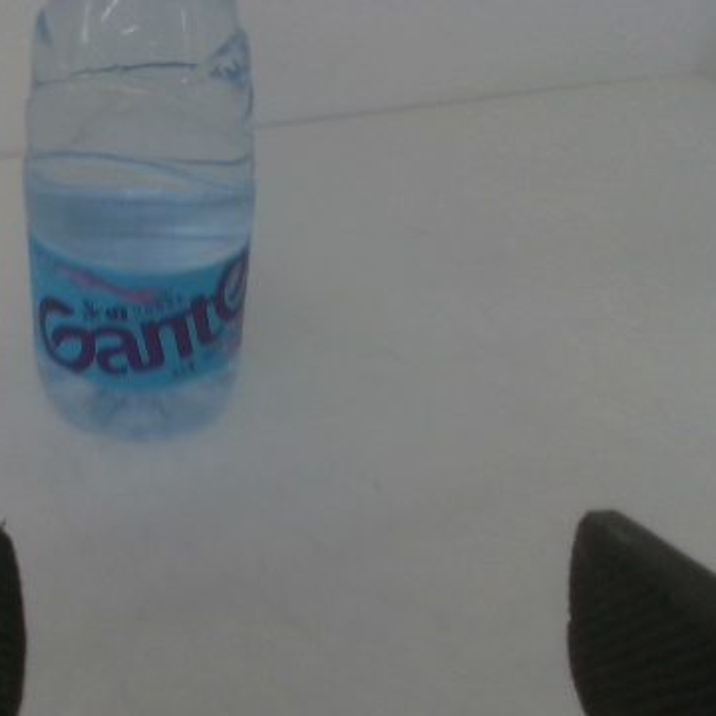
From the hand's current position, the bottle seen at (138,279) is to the left.
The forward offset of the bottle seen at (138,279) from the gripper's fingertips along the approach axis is 131 mm.
